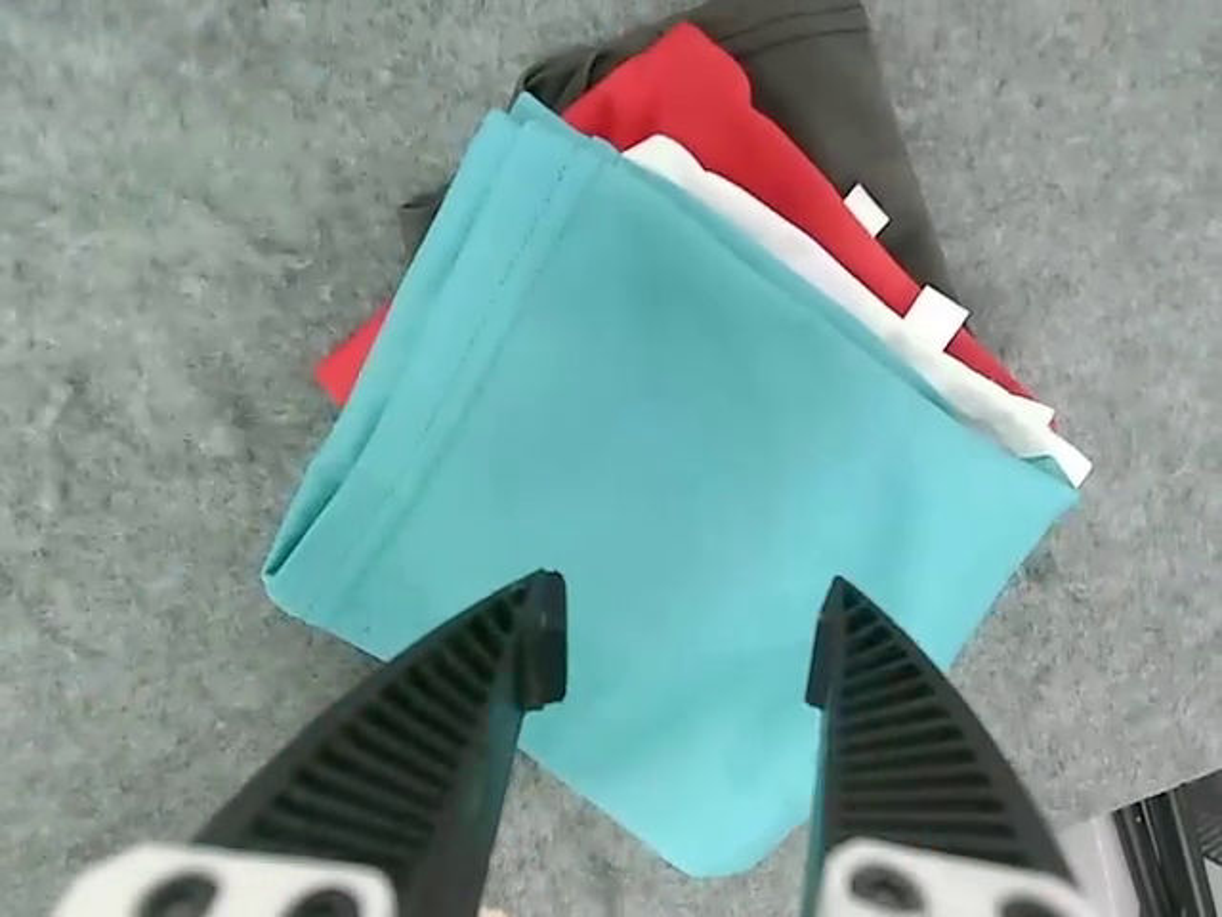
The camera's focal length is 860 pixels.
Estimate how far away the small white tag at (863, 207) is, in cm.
25.1
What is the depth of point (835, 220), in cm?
23.2
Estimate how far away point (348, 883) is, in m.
0.073
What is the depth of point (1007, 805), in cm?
8.5
